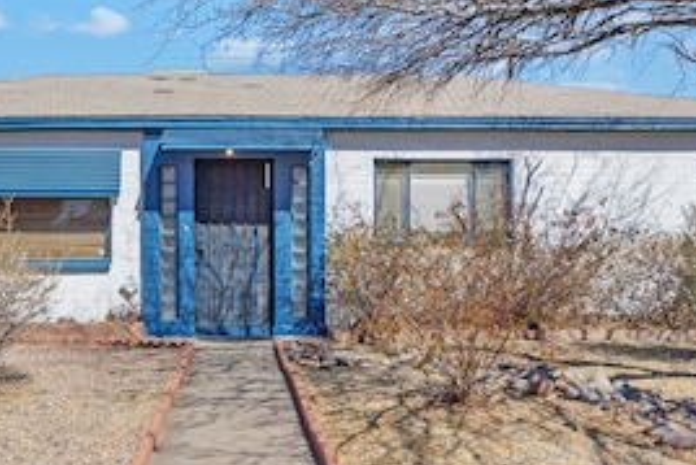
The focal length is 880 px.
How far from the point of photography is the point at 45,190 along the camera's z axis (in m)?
11.7

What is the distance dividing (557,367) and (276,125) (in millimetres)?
4952

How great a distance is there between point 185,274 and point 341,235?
2.25m

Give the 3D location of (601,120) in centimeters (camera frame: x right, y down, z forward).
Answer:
(357, -159, 1322)

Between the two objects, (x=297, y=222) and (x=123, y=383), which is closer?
(x=123, y=383)

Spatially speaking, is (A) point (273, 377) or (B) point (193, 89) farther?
(B) point (193, 89)

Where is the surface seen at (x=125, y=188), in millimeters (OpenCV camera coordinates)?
(-3158, -628, 12159)

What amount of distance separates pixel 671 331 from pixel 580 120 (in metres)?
3.20

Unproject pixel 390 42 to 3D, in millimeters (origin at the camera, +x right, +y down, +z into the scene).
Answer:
(342, -1630, 7725)

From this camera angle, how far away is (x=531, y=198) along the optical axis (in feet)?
42.9

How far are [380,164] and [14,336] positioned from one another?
638 cm

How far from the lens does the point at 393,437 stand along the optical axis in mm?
6833

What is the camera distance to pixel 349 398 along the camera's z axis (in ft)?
26.8

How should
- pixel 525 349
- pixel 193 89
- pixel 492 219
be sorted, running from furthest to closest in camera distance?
pixel 193 89 → pixel 525 349 → pixel 492 219

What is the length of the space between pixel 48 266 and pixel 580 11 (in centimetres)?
738

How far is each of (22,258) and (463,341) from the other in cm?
408

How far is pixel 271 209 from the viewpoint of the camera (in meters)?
12.5

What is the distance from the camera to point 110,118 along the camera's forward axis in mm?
11949

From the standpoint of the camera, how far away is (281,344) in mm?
11369

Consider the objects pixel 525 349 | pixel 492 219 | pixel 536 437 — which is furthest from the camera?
pixel 525 349

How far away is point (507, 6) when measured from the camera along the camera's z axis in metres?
7.43

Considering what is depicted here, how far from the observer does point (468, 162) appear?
1301 cm
